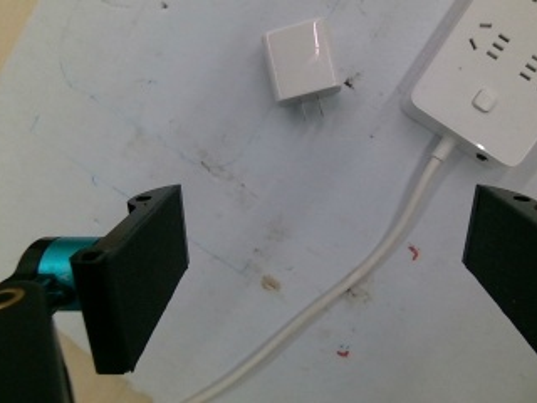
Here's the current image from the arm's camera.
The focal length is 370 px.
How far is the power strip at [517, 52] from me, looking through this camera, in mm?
I'd say 232 mm.
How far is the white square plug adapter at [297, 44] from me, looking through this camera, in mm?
I'd say 243 mm.
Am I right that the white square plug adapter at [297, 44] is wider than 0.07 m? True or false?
False.
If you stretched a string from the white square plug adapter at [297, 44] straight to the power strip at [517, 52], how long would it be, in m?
Straight line: 0.142 m.
